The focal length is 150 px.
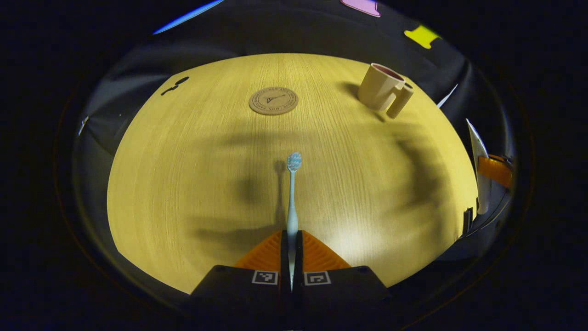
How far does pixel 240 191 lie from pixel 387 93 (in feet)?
1.008

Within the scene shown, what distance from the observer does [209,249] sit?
132 mm

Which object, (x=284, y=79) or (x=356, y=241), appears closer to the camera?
(x=356, y=241)

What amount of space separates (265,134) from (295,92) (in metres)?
0.131

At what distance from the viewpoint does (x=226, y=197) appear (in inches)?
6.39

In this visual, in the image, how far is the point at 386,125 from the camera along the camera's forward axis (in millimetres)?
232

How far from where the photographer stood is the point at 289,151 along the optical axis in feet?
0.640

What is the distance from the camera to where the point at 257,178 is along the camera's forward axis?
176mm

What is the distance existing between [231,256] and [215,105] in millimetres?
281

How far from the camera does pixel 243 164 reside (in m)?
0.182

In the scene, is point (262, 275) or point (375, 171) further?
point (375, 171)

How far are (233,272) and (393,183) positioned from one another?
226 millimetres

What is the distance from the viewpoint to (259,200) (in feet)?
0.540

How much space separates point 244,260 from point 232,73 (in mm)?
433

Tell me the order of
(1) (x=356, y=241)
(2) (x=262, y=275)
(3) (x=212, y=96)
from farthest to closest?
(3) (x=212, y=96) > (1) (x=356, y=241) > (2) (x=262, y=275)

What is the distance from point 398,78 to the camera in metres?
0.183

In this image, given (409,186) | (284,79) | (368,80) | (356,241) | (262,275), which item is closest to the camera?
(262,275)

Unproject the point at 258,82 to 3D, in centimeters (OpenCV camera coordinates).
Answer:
(-7.6, -21.6, 26.6)

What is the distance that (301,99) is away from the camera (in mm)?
245

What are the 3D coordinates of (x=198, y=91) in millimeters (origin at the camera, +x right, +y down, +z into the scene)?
(-228, -212, 251)

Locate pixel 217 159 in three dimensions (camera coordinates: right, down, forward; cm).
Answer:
(-10.3, -1.6, 18.3)

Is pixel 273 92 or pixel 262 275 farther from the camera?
pixel 273 92

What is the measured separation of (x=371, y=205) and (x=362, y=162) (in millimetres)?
69
